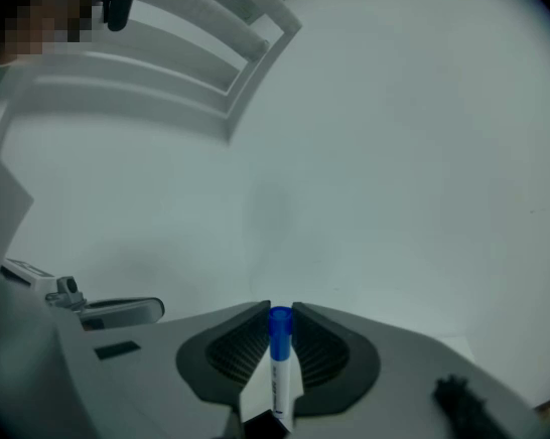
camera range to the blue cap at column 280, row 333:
9.5 cm
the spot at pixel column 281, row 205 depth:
54.2 cm
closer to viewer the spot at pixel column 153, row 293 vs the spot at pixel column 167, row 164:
the spot at pixel column 153, row 293
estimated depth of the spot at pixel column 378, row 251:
34.6 cm
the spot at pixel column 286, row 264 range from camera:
53.6 cm
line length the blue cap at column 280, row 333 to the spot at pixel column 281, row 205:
46.7 cm
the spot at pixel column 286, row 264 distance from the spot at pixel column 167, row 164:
58.8 cm
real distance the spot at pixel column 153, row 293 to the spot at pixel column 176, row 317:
11.8 cm
